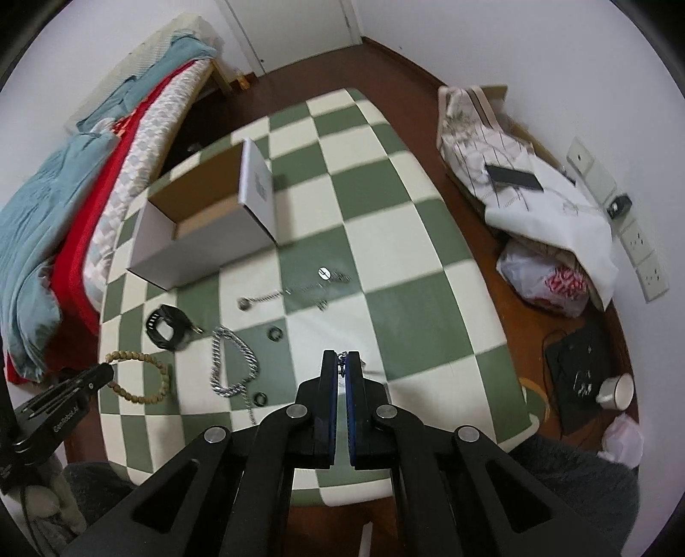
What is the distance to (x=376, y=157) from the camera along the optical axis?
29.3cm

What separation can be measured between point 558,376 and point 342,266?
0.643 metres

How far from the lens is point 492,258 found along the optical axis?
657 millimetres

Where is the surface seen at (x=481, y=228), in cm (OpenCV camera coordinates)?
(42.0, -18.6, 69.8)

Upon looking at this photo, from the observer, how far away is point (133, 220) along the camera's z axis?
40.6 cm

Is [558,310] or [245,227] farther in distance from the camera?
[558,310]

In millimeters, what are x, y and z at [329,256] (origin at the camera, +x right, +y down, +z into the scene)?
(-12, -33, 257)

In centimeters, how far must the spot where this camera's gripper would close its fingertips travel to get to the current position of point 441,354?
10.8

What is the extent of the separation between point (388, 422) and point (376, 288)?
0.562 ft

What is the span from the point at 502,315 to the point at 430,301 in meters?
0.512

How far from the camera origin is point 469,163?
55.0 cm

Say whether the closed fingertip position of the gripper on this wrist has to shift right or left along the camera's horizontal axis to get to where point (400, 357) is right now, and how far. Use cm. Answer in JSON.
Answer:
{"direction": "right", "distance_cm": 4.7}

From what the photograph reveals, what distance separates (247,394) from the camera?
0.738ft

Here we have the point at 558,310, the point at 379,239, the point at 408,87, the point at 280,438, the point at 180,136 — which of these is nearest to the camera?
the point at 280,438

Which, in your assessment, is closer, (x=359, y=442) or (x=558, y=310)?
(x=359, y=442)

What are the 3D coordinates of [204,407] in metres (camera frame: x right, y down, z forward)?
(-0.143, 0.121, 0.229)

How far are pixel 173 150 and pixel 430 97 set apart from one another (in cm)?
168.7

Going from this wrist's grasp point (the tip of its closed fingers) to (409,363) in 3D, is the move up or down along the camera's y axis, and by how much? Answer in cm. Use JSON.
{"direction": "down", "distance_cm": 2.3}

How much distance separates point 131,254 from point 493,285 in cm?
77.0

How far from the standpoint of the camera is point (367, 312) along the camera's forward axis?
8.96 inches

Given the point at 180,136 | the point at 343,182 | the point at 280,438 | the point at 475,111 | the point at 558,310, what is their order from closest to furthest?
the point at 280,438
the point at 343,182
the point at 558,310
the point at 475,111
the point at 180,136

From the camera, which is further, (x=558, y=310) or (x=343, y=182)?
(x=558, y=310)

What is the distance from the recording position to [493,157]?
54.4cm

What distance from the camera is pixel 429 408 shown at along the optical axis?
187 mm

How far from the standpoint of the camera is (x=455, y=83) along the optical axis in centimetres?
82.6

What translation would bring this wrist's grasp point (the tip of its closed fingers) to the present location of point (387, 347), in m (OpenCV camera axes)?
(0.037, 0.010, 0.083)

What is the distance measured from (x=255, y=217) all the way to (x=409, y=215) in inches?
5.94
